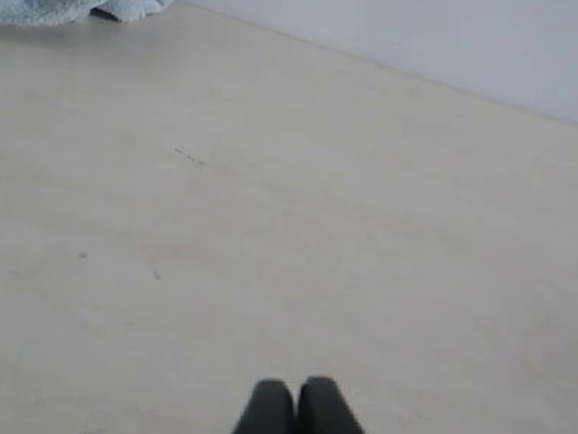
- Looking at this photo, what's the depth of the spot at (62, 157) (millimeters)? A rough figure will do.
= 447
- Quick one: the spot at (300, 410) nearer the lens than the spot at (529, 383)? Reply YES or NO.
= YES.
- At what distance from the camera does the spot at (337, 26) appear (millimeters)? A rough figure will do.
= 648
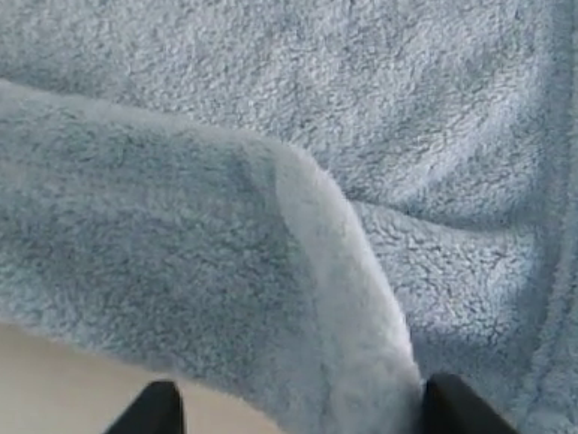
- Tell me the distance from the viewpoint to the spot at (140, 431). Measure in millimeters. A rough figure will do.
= 96
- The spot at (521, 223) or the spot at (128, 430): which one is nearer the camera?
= spot at (128, 430)
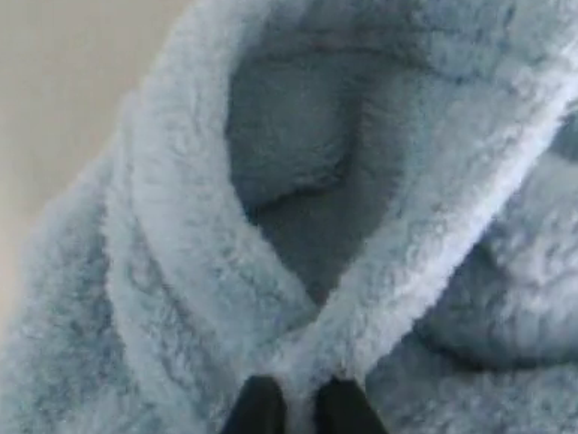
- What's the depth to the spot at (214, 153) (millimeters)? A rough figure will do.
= 124
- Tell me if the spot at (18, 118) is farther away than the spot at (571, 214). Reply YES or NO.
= YES.
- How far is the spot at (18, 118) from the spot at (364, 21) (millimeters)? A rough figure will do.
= 89
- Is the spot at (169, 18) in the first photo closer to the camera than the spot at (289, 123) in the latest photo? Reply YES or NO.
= NO.
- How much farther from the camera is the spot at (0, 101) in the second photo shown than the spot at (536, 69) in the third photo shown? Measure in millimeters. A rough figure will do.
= 63
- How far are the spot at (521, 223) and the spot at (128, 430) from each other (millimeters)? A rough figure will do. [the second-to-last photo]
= 147
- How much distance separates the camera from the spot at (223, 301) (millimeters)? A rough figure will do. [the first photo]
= 379
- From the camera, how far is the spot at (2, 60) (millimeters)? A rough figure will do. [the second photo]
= 211
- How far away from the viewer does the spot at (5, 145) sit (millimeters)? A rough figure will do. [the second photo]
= 186
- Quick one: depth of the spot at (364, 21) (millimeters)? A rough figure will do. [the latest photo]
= 138
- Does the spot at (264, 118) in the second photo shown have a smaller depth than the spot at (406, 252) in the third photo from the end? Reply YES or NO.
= YES.
